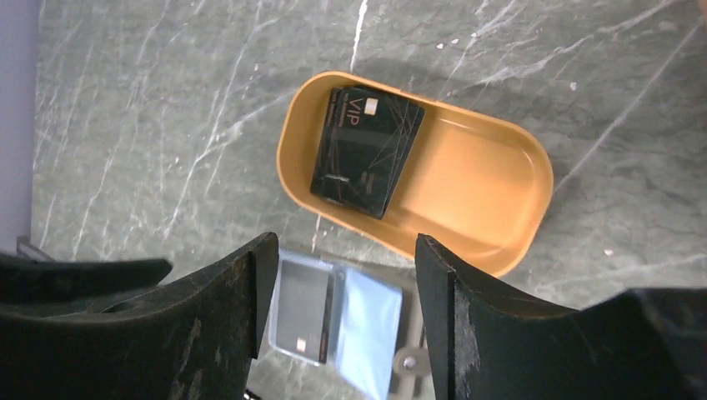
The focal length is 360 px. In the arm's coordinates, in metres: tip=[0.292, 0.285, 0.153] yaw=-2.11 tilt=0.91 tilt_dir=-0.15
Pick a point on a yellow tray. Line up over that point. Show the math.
Yellow tray: at (472, 195)
Going straight down, the gripper lands at: (434, 215)
Error right in the picture ~ 0.027 m
Error up in the picture ~ 0.015 m
Picture right, in the arm's axes = (cos(yaw), sin(yaw)) = (cos(-2.11), sin(-2.11)) = (-0.513, -0.858)
Picture up, in the arm's axes = (-sin(yaw), cos(yaw)) = (0.858, -0.513)
Move = error right * picture right + error up * picture up = 0.027 * (-0.513, -0.858) + 0.015 * (0.858, -0.513) = (-0.001, -0.031) m
Goal = tip + move = (0.292, 0.285) + (-0.001, -0.031) = (0.291, 0.254) m
Distance to move = sqrt((-0.001)**2 + (-0.031)**2) = 0.031 m
Lined up to begin with (within 0.02 m)? 0.031 >= 0.02, so no
